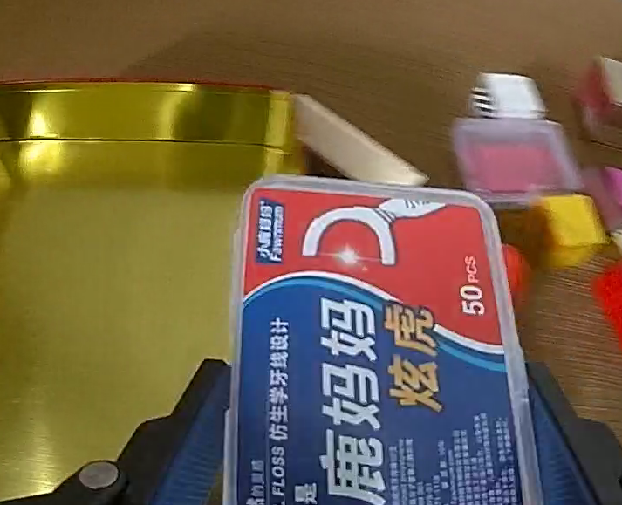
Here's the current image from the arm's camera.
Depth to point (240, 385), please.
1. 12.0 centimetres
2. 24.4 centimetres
1.

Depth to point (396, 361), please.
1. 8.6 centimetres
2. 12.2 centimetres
2.

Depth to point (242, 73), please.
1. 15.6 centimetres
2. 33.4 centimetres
2.

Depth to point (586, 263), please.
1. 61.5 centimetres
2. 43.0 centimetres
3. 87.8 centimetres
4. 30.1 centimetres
4.

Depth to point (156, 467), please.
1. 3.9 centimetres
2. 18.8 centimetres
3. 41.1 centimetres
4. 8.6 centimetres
4.

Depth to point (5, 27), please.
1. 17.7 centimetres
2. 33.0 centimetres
2.

